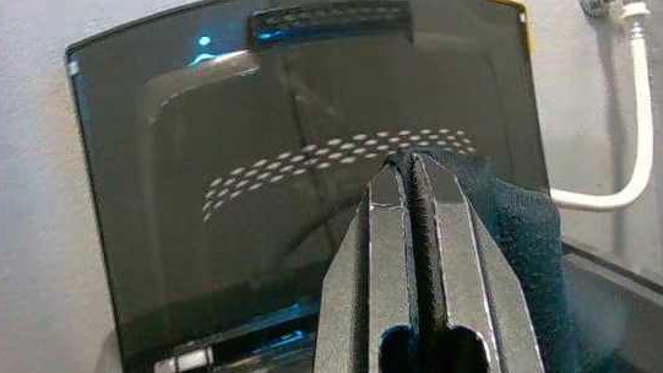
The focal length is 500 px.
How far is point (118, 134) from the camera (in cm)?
38.5
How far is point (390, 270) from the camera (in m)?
0.07
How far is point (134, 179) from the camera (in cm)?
39.1
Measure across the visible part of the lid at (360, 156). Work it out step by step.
Physical size: about 43.0 cm
Opposite edges: (96, 205), (537, 124)
Size in the image = sqrt((537 - 96)^2 + (205 - 124)^2) = 448 px
